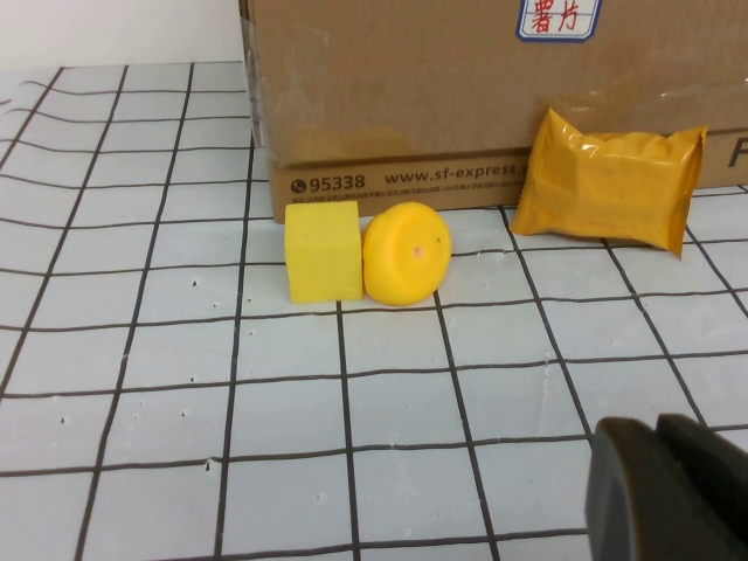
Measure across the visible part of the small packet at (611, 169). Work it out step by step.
Real size ≈ 5.4 cm
Edges: (602, 237), (616, 133)
Apparent size = √((616 - 602)² + (237 - 133)²) = 105 px
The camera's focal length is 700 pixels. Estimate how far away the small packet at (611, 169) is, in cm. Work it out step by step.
Distance from the camera = focal length × real size / apparent size = 700 × 5.4 / 105 = 36.0 cm
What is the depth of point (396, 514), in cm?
26.0
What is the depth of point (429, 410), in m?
0.30
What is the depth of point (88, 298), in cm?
34.7
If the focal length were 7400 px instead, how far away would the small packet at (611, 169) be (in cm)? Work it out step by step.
Distance from the camera = focal length × real size / apparent size = 7400 × 5.4 / 105 = 380.6 cm
